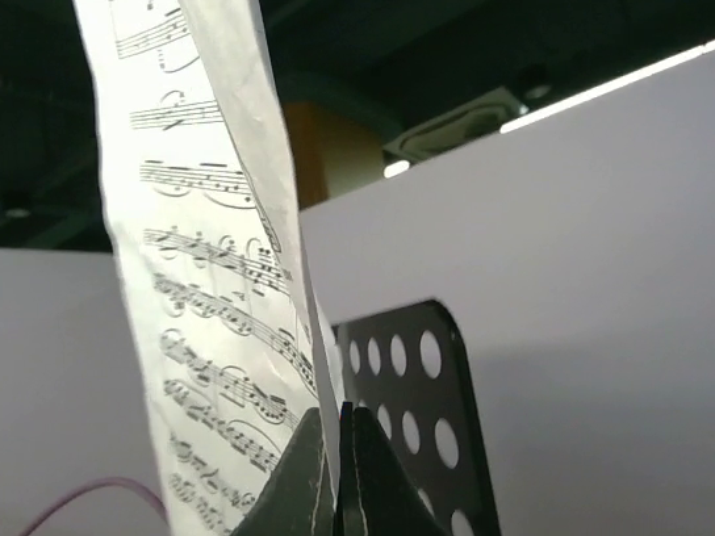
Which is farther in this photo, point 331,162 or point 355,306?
point 331,162

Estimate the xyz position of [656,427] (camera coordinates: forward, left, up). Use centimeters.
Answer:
(62.4, -35.1, -18.8)

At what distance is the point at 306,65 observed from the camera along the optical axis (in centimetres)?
311.6

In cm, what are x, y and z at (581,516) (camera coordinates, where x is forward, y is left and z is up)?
(67.9, -28.6, -31.9)

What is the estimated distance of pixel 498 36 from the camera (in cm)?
322.8

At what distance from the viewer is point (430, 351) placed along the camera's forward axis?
0.262 m

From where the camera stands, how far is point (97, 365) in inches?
35.52

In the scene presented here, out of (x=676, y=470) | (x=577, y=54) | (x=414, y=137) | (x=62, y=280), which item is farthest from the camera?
(x=414, y=137)

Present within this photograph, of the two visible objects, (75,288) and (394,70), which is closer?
(75,288)

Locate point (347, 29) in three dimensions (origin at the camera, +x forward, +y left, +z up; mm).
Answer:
(2912, 57, 1369)

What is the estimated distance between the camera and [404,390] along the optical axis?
0.988ft

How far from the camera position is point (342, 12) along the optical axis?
9.148 ft

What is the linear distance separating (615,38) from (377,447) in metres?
3.375

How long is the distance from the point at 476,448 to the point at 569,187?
54.1cm

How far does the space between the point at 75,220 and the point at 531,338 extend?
11.876 ft

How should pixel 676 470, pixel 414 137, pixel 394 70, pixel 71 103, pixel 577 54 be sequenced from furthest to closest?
1. pixel 414 137
2. pixel 394 70
3. pixel 577 54
4. pixel 71 103
5. pixel 676 470

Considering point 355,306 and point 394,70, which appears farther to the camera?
point 394,70

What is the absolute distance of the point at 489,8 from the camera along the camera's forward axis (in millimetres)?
3082

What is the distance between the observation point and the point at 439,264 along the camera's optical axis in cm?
81.2

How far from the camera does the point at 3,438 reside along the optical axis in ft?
2.493

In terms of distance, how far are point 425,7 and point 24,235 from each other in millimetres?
3118

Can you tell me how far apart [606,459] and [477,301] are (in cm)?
25.7

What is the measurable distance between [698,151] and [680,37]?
8.752 ft
